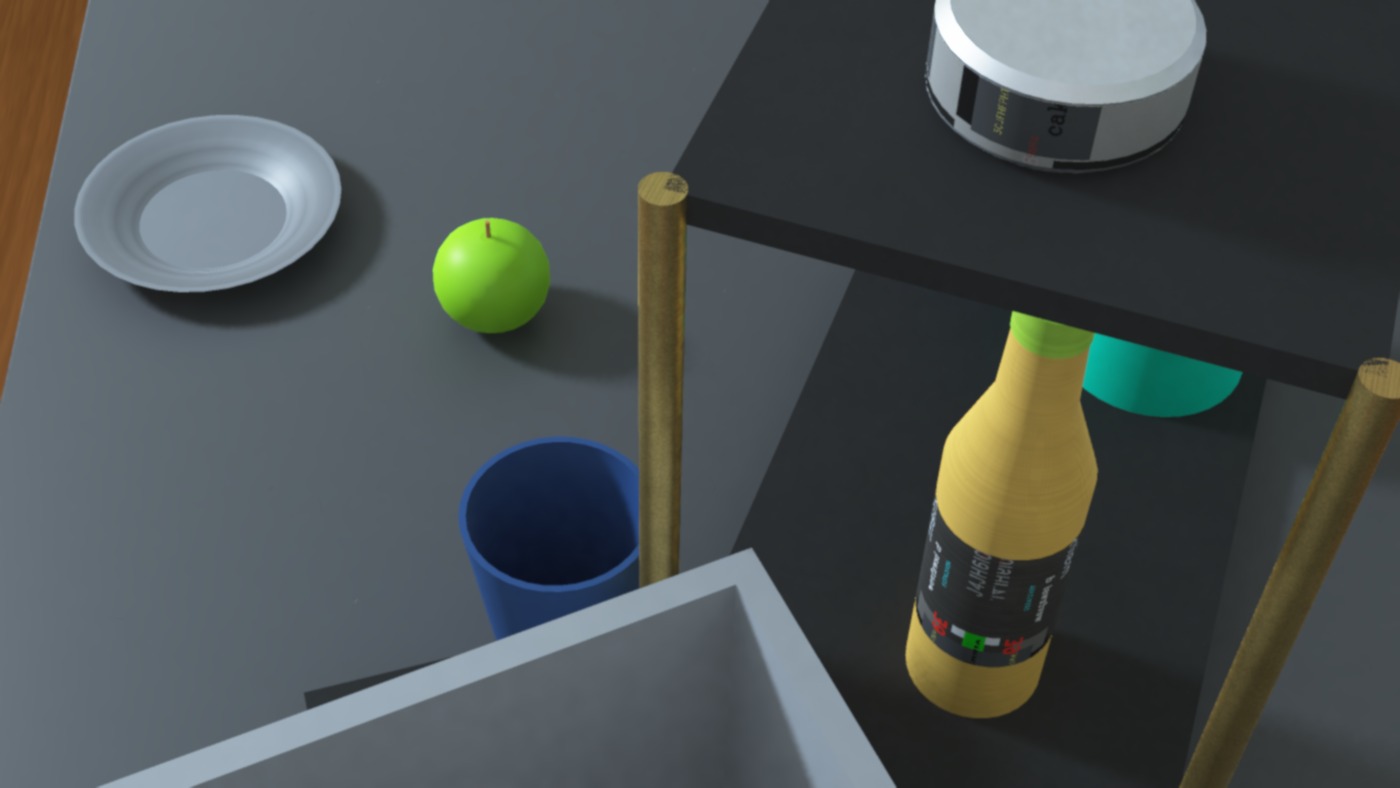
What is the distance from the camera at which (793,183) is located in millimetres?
570

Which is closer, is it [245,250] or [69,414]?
[69,414]

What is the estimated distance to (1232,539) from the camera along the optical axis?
0.867 m

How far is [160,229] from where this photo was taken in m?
1.004

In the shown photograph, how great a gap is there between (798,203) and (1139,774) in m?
0.348

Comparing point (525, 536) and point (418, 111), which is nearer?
point (525, 536)

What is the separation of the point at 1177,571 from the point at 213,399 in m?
0.481

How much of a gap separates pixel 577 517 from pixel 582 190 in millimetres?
285

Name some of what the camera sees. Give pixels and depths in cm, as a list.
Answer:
- plate (207, 203): 101.9 cm
- bottle (1005, 527): 70.0 cm

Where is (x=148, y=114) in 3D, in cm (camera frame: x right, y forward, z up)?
(-32.3, 107.4, 16.4)

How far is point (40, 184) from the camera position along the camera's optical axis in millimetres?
2198

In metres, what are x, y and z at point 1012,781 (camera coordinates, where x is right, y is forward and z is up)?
(0.133, 0.778, -0.164)

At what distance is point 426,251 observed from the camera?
100.3cm

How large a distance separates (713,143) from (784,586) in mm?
313

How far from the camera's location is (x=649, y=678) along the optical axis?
670mm

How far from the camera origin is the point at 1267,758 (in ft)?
2.635

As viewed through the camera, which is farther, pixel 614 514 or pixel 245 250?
pixel 245 250

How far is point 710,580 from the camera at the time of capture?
0.651 meters
